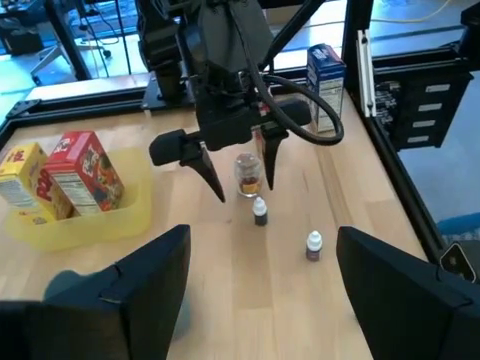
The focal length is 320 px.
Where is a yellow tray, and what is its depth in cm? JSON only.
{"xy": [122, 223], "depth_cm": 43.6}
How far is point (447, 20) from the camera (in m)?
2.58
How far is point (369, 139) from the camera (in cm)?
54.3
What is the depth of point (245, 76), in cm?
31.5
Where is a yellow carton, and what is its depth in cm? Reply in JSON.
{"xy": [20, 179], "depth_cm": 40.1}
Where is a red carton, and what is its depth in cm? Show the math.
Position in the image: (80, 168)
Opposite edges: (60, 187), (109, 160)
Span in the image = √((109 − 60)² + (187 − 160)²) = 56 px
Actual span ≈ 7.8 cm
Depth = focal length × actual span ÷ span in the image = 320 × 7.8 ÷ 56 = 44.6 cm
